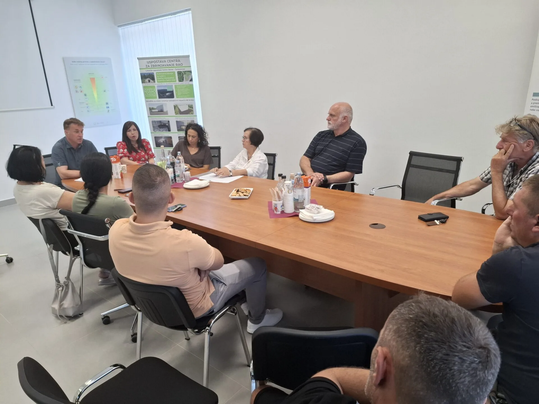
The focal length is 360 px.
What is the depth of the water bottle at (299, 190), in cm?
256.4
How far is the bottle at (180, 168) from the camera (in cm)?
366.3
